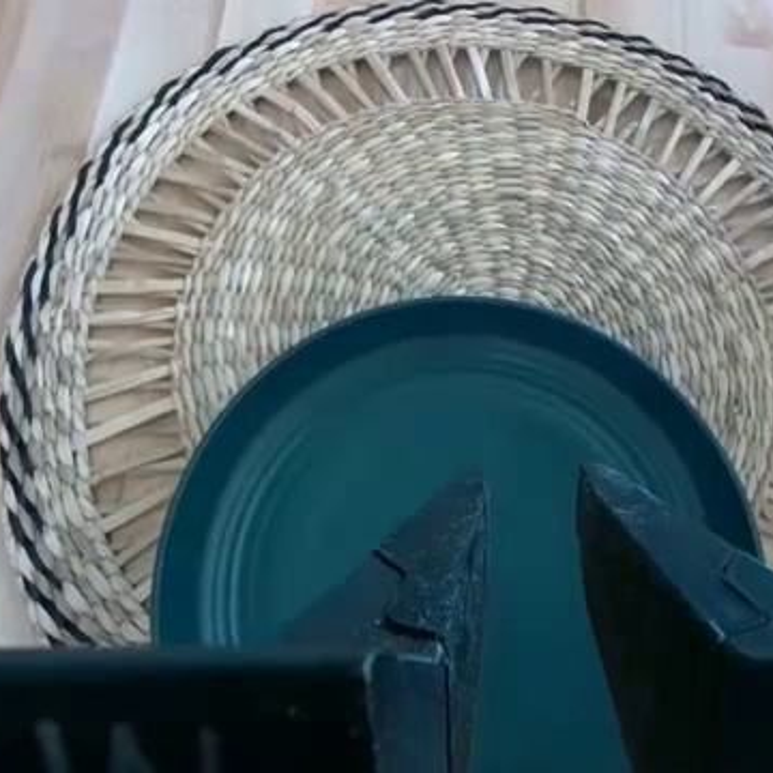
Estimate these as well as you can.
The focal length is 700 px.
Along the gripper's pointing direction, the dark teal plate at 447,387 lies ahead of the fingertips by 15.2 cm.
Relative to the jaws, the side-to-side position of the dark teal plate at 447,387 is 2.3 cm to the left.
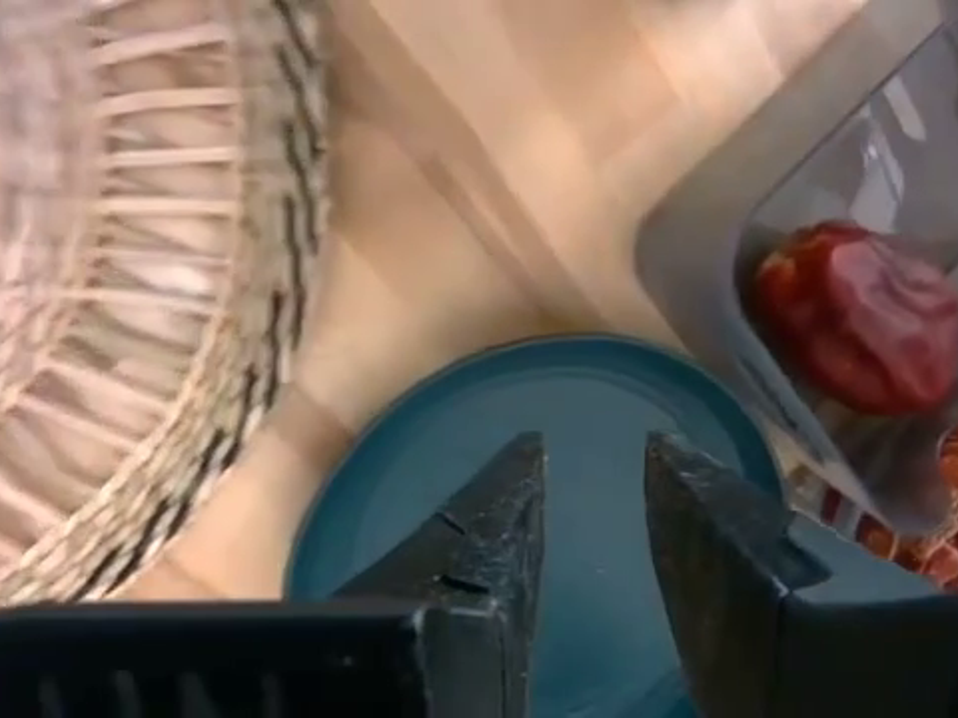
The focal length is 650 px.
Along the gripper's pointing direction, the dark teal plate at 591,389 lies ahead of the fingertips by 13.5 cm.
